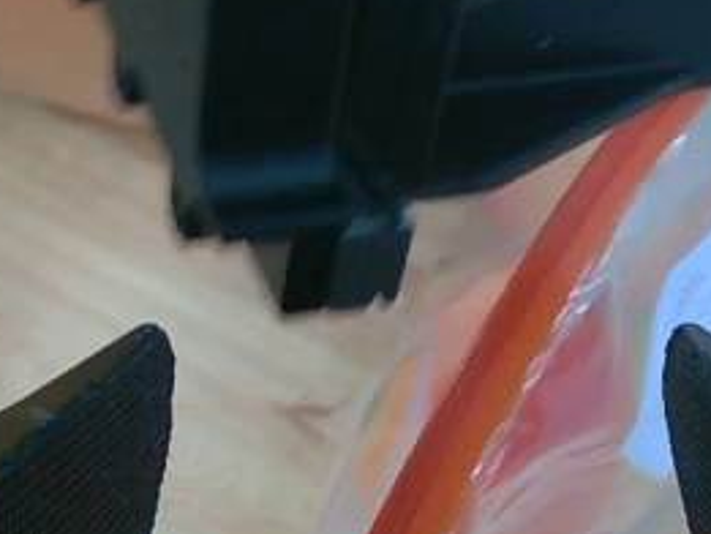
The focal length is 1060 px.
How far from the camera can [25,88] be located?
0.388 m

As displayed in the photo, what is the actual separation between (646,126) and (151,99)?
3.37 inches

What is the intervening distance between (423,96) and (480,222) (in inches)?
12.36

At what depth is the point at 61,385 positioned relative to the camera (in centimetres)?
12.5

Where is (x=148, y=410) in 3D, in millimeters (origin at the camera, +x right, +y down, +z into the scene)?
(-27, 19, 141)

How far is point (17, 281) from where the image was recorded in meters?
0.409

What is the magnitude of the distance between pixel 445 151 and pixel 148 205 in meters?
0.321

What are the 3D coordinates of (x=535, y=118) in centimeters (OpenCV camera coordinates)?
(2.0, -1.7, 11.6)

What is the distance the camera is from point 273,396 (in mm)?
392

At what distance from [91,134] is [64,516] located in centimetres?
33.2

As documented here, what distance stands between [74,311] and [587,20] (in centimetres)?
31.9

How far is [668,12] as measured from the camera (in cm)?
12.1

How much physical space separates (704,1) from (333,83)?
6.6 centimetres

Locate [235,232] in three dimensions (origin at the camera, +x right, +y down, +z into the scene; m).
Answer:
(-0.008, -0.002, 0.076)

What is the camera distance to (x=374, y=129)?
0.090 m

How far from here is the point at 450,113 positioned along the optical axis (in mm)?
110

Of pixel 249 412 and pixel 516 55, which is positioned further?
pixel 249 412

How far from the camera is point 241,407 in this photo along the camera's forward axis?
0.391 m

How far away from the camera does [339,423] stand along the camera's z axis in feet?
1.272
